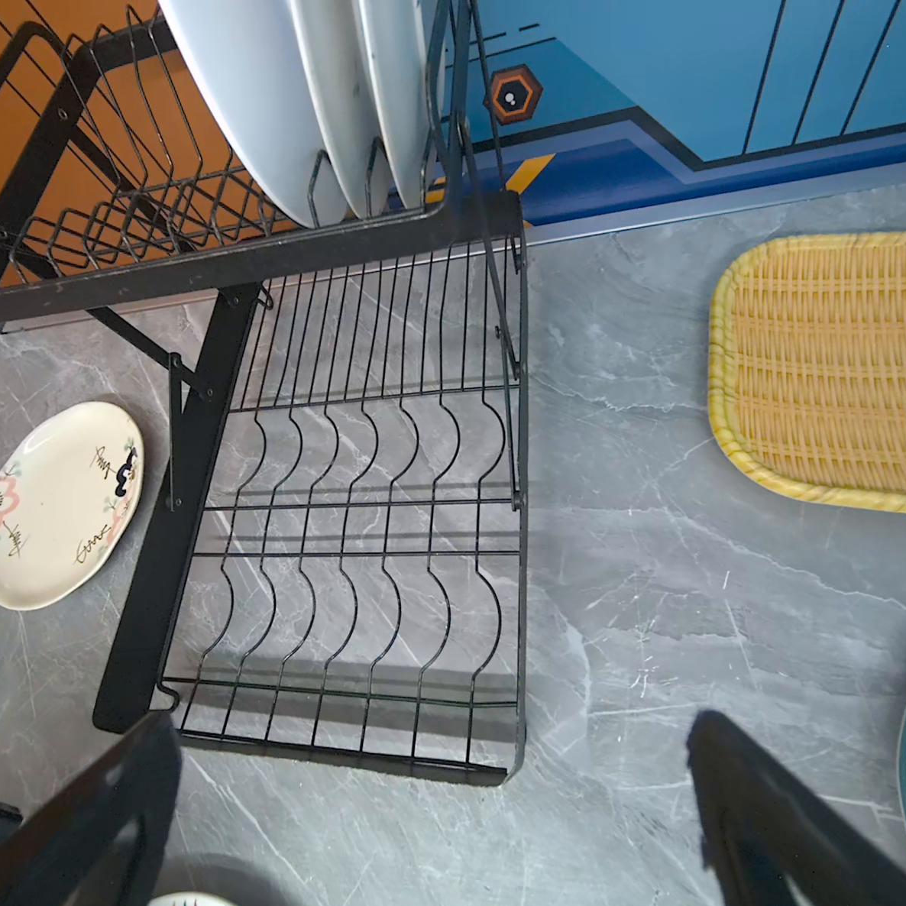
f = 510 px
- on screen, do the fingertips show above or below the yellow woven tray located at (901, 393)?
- Below
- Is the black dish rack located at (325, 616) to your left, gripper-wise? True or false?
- True
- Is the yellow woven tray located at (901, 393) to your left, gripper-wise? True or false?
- False
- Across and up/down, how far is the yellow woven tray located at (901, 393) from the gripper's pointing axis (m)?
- 0.315 metres to the right, 0.037 metres down
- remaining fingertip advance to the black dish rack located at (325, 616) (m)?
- 0.246 metres
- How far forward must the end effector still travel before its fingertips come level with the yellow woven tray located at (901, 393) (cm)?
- 26.8 centimetres
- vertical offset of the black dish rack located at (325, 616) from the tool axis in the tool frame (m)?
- 0.205 metres down
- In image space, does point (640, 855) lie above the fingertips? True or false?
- False
